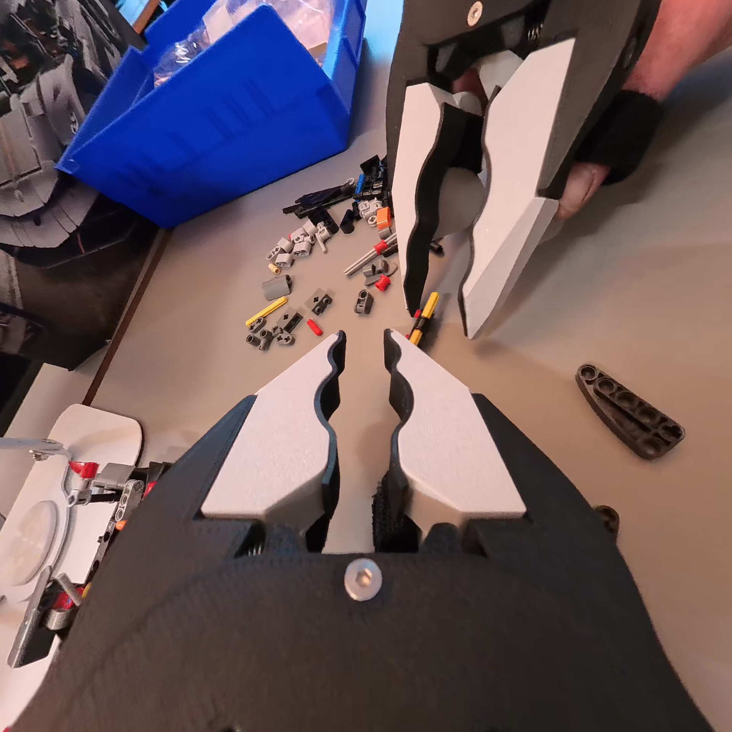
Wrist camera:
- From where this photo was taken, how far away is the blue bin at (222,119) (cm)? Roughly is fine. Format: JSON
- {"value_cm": 25}
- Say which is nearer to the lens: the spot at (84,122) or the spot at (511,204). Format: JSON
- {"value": "spot at (511,204)"}
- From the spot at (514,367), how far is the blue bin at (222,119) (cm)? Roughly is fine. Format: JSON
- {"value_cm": 30}
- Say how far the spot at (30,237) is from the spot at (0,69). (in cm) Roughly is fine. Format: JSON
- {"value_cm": 15}
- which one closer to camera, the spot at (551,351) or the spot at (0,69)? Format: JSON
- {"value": "spot at (551,351)"}
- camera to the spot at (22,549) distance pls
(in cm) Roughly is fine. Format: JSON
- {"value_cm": 26}
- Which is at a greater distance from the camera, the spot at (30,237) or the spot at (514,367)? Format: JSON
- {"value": "spot at (30,237)"}
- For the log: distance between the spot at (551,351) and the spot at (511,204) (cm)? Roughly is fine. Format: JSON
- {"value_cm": 7}
